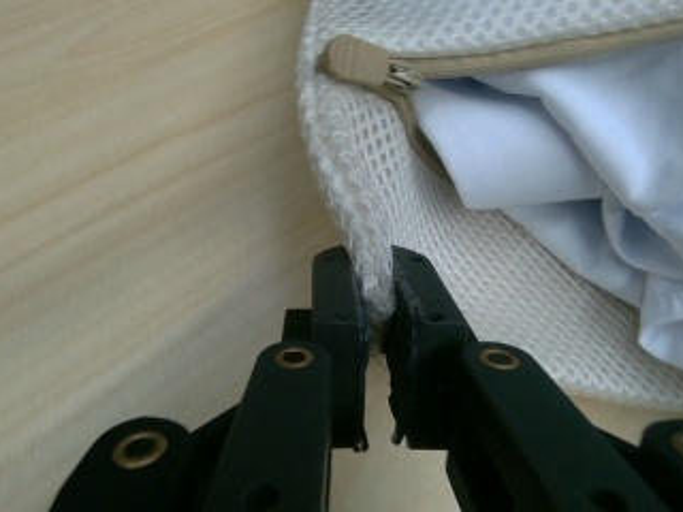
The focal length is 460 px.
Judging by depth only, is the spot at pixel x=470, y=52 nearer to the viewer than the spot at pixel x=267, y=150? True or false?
True.
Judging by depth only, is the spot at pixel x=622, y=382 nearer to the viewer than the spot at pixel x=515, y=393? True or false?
False.
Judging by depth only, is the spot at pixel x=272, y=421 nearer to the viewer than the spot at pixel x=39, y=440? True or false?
True.
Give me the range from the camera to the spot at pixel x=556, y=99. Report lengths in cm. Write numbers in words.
Eleven centimetres.
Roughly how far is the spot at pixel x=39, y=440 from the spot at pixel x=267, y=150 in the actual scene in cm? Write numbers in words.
Eleven centimetres.
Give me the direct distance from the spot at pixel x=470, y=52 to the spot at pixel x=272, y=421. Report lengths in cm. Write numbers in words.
Ten centimetres.
